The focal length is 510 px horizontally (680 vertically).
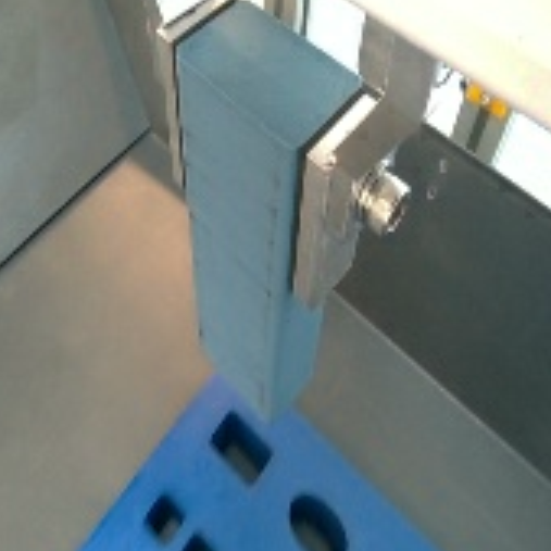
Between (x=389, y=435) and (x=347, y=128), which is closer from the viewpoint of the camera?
(x=347, y=128)

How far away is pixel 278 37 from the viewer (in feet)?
0.404

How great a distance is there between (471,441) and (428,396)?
0.045m

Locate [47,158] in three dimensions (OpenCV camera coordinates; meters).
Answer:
(-0.243, -0.094, 0.528)

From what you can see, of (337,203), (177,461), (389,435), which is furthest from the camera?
(389,435)

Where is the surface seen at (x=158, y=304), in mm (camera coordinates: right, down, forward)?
(-115, 22, 489)

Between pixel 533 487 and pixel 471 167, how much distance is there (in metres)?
0.208

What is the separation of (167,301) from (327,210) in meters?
0.401

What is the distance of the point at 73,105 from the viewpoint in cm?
54.6

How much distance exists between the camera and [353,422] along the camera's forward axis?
0.448 m

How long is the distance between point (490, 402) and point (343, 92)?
389 millimetres

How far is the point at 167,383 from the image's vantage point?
45.2 cm

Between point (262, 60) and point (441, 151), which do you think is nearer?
point (262, 60)

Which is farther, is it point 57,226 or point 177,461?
point 57,226

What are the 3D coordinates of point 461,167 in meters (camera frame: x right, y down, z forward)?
(0.137, -0.059, 0.396)

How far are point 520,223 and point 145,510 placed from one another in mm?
309

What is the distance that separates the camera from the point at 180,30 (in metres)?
0.124

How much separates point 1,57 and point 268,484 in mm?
416

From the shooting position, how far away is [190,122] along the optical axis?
0.128 m

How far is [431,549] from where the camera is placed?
35.3 cm

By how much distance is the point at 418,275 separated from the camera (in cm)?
44.7

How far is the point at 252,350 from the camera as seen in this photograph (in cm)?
16.0

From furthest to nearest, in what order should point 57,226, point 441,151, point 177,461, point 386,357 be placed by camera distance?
point 57,226 → point 386,357 → point 441,151 → point 177,461
